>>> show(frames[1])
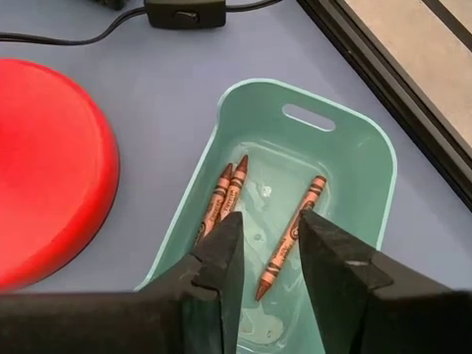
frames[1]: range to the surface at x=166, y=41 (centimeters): 25.2
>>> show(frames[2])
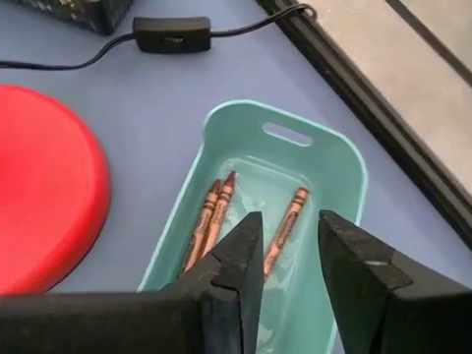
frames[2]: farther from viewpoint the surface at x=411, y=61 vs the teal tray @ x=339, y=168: surface at x=411, y=61
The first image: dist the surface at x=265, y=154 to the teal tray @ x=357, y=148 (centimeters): 6.2
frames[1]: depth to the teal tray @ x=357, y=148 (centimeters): 19.3
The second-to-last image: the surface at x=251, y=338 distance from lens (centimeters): 19.3
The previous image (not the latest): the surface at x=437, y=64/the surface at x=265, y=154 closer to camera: surface at x=265, y=154
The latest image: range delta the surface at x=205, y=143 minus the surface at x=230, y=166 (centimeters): -3.7
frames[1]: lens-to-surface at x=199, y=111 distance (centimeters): 23.8
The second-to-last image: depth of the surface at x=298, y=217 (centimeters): 21.1
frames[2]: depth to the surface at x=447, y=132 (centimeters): 123.3
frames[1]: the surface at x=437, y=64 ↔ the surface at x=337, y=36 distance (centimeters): 130.2
